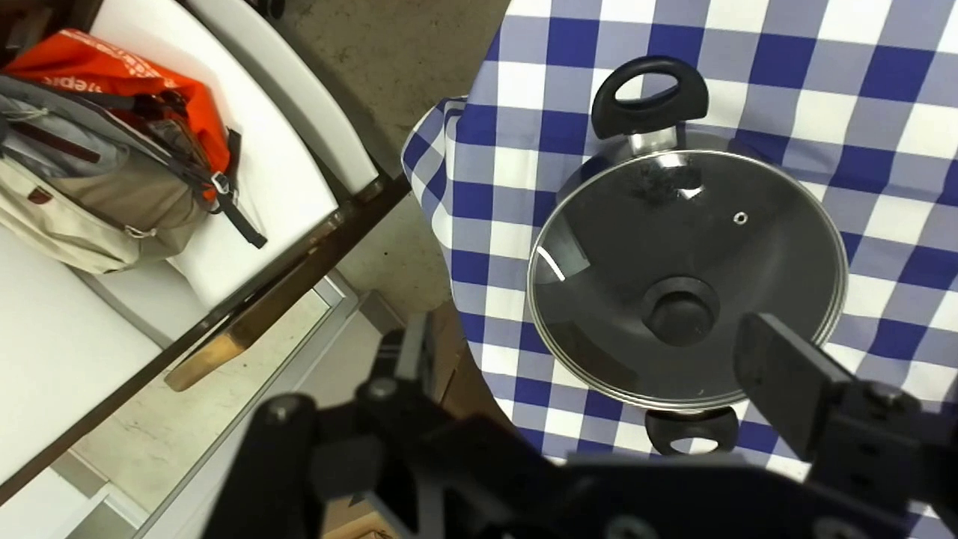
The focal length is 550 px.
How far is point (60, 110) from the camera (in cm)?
73.4
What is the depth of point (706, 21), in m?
0.470
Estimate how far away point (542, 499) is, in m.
0.080
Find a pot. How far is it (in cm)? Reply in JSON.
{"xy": [690, 240], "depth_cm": 43.2}
